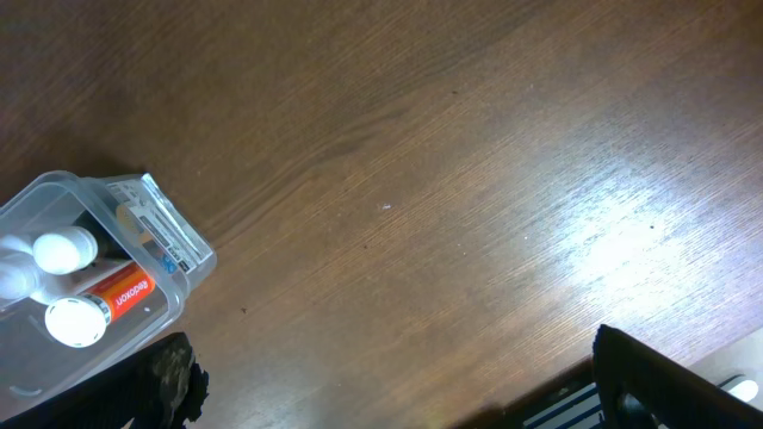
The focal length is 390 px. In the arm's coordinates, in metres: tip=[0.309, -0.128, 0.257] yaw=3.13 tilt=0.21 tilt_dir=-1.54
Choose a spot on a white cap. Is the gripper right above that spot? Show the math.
White cap: at (64, 249)
Going straight down, the gripper lands at: (382, 188)
Gap right in the image: about -0.209 m
Gap up in the image: about -0.024 m
Image right, in the arm's axes = (cos(yaw), sin(yaw)) = (cos(3.13), sin(3.13)) = (-1.000, 0.012)
Image up, in the arm's axes = (-sin(yaw), cos(yaw)) = (-0.012, -1.000)
Move = gap right * image right + gap up * image up = -0.209 * (-1.000, 0.012) + (-0.024) * (-0.012, -1.000) = (0.209, 0.021) m
Target = tip + move = (0.309, -0.128) + (0.209, 0.021) = (0.518, -0.107) m
Length of the move = sqrt(0.209^2 + 0.021^2) = 0.210 m
Lined up (within 0.02 m)? 0.210 >= 0.02, so no
